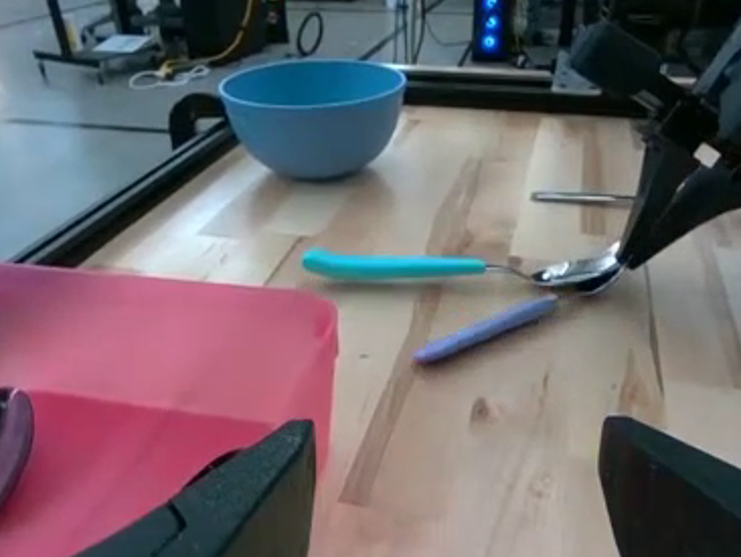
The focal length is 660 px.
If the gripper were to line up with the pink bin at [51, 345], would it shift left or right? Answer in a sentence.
For alignment with the pink bin at [51, 345], the direction of travel is left.
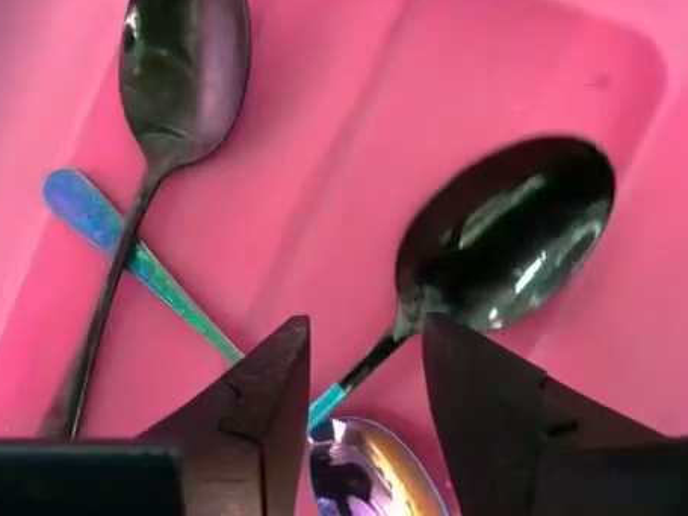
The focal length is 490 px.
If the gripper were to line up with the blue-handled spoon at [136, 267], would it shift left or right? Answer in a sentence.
For alignment with the blue-handled spoon at [136, 267], the direction of travel is left.
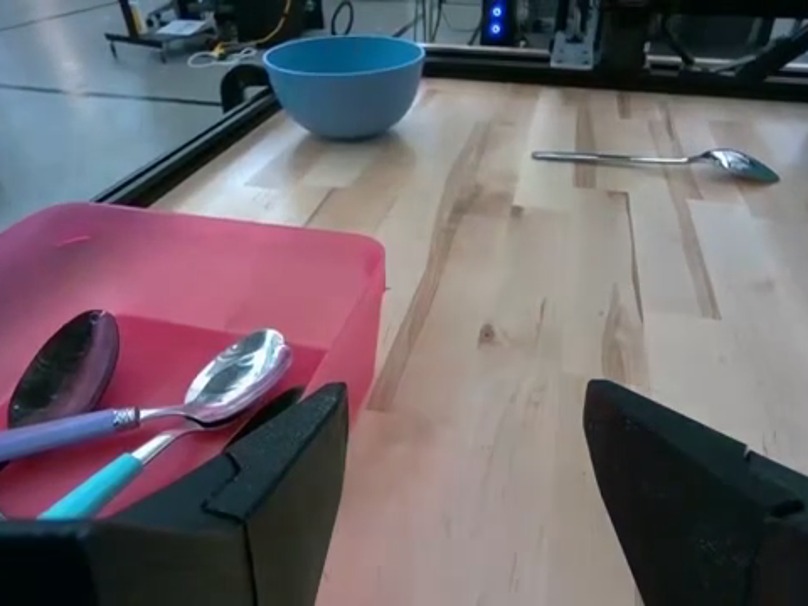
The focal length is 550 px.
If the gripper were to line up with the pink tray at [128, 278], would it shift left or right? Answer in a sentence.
For alignment with the pink tray at [128, 278], the direction of travel is left.
